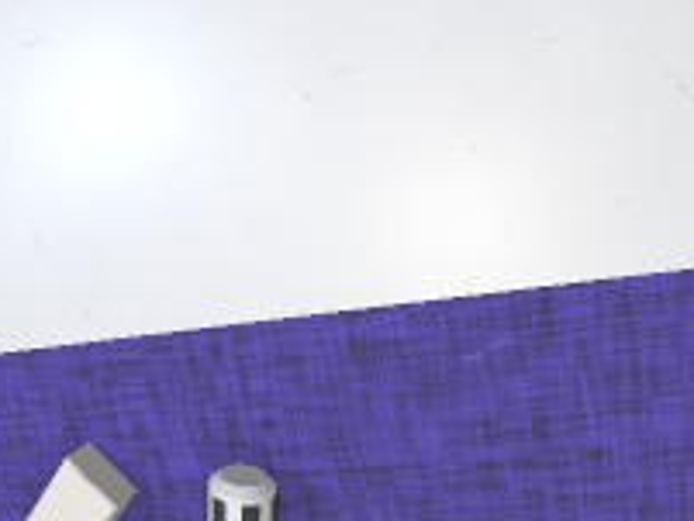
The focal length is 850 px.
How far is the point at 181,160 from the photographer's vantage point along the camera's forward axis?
27.0 centimetres

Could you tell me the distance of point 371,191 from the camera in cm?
25.4

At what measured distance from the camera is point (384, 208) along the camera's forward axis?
0.25 m

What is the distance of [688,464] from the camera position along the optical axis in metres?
0.24
